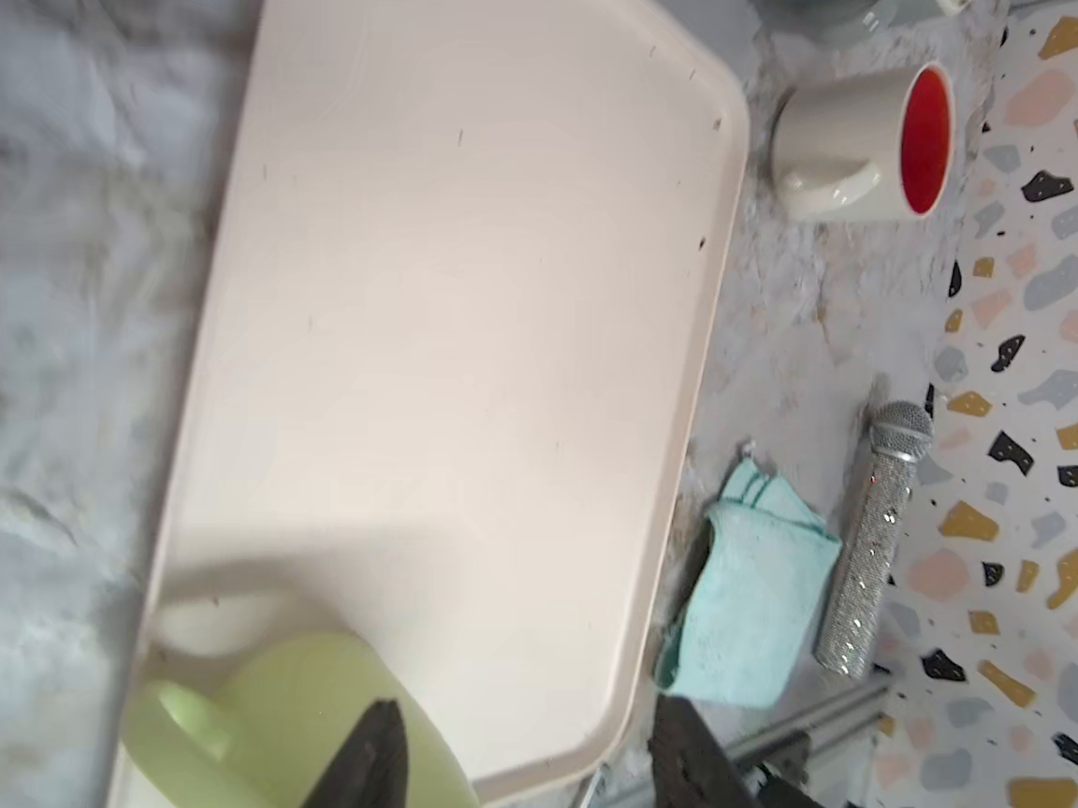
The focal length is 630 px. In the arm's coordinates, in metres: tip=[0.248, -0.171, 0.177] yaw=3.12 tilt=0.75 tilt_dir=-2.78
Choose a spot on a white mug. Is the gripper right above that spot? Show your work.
White mug: pixel (868, 132)
Spot straight below the gripper: (208, 460)
Offset right in the image ≈ 0.343 m
Offset up in the image ≈ 0.127 m
Image right, in the arm's axes = (cos(yaw), sin(yaw)) = (cos(3.12), sin(3.12)) = (-1.000, 0.022)
Image up, in the arm's axes = (-sin(yaw), cos(yaw)) = (-0.022, -1.000)
Move = offset right × image right + offset up × image up = 0.343 × (-1.000, 0.022) + 0.127 × (-0.022, -1.000) = (-0.346, -0.119) m
Target = tip + move = (0.248, -0.171) + (-0.346, -0.119) = (-0.098, -0.290) m
Length of the move = √((-0.346)² + (-0.119)²) = 0.366 m
Lined up (within 0.02 m)? 0.366 ≥ 0.02, so no
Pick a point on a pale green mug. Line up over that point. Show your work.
Pale green mug: pixel (239, 752)
Spot straight below the gripper: (208, 460)
Offset right in the image ≈ -0.010 m (measured parallel to the ground, though from here the point appears right of the landing spot)
Offset up in the image ≈ -0.073 m
Image right, in the arm's axes = (cos(yaw), sin(yaw)) = (cos(3.12), sin(3.12)) = (-1.000, 0.022)
Image up, in the arm's axes = (-sin(yaw), cos(yaw)) = (-0.022, -1.000)
Move = offset right × image right + offset up × image up = -0.010 × (-1.000, 0.022) + (-0.073) × (-0.022, -1.000) = (0.012, 0.073) m
Target = tip + move = (0.248, -0.171) + (0.012, 0.073) = (0.260, -0.098) m
Length of the move = √(0.012² + 0.073²) = 0.074 m
Already lined up (within 0.02 m)? 0.074 ≥ 0.02, so no
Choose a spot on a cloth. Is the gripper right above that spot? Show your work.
Cloth: pixel (731, 650)
Spot straight below the gripper: (208, 460)
Offset right in the image ≈ 0.319 m
Offset up in the image ≈ -0.198 m
Image right, in the arm's axes = (cos(yaw), sin(yaw)) = (cos(3.12), sin(3.12)) = (-1.000, 0.022)
Image up, in the arm's axes = (-sin(yaw), cos(yaw)) = (-0.022, -1.000)
Move = offset right × image right + offset up × image up = 0.319 × (-1.000, 0.022) + (-0.198) × (-0.022, -1.000) = (-0.315, 0.205) m
Target = tip + move = (0.248, -0.171) + (-0.315, 0.205) = (-0.067, 0.034) m
Length of the move = √((-0.315)² + 0.205²) = 0.376 m
Lined up (within 0.02 m)? 0.376 ≥ 0.02, so no
